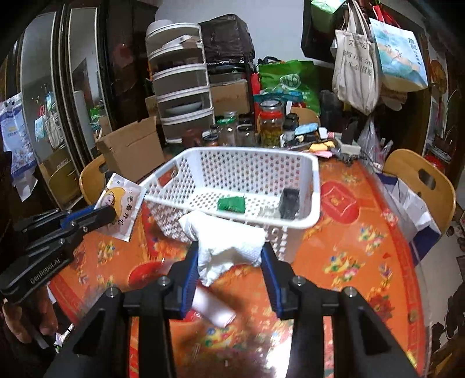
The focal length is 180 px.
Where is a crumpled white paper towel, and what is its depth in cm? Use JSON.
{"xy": [230, 244], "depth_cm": 11.8}
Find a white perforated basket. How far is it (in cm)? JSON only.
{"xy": [315, 186], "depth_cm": 23.7}
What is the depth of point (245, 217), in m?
0.21
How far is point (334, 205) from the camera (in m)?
0.38
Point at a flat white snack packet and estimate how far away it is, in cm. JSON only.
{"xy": [122, 203], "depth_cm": 16.6}
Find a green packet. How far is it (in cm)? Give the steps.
Position in the image: (232, 203)
Edges: (217, 204), (245, 205)
Size in pixels = sqrt((245 - 217)^2 + (205 - 204)^2) = 28 px
Real size ≈ 6.3 cm
Distance = focal length * real size / size in pixels = 180 * 6.3 / 28 = 40.5 cm
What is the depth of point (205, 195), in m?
0.45
